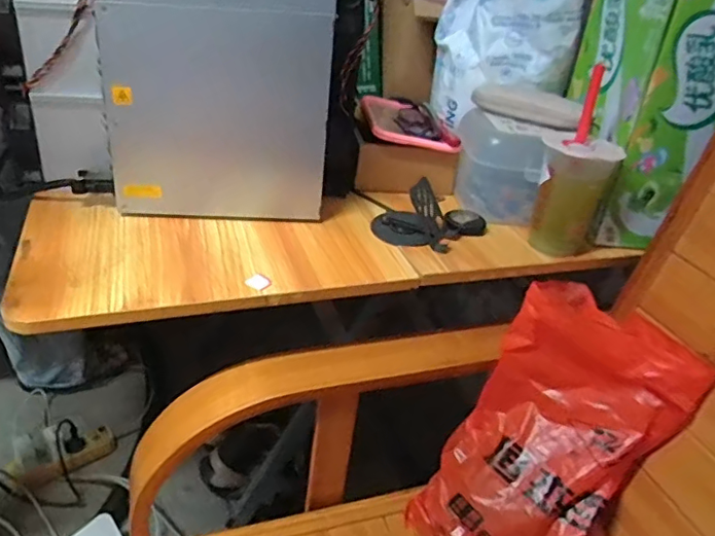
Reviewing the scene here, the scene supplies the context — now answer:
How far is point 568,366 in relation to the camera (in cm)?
68.0

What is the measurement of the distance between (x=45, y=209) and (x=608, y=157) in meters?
0.657

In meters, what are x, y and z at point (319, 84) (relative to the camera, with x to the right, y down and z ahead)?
(-0.044, -0.207, 0.638)

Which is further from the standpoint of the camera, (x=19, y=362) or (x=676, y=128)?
(x=19, y=362)

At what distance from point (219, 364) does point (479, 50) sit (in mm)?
844

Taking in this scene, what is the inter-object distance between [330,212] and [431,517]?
0.391 m

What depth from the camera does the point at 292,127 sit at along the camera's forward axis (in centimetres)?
66.7

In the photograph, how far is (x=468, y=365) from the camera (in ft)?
2.291

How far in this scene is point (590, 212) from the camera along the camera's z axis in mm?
729

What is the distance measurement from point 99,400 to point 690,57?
122.9cm

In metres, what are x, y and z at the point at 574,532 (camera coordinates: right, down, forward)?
(0.228, 0.278, 0.663)

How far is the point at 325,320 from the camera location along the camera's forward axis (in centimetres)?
91.0

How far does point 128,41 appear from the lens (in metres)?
0.585

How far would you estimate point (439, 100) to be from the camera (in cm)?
90.2

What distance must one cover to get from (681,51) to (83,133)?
27.17 inches

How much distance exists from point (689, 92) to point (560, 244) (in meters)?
0.218

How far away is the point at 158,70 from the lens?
612mm

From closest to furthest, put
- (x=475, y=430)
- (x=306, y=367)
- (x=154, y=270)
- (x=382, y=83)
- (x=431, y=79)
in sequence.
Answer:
(x=154, y=270), (x=306, y=367), (x=475, y=430), (x=431, y=79), (x=382, y=83)

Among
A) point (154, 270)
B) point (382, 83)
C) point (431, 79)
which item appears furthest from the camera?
point (382, 83)

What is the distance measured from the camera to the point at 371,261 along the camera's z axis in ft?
2.196

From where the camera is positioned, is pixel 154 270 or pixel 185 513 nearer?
pixel 154 270

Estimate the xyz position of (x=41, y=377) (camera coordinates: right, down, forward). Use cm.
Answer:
(-66.7, 22.9, 119.8)
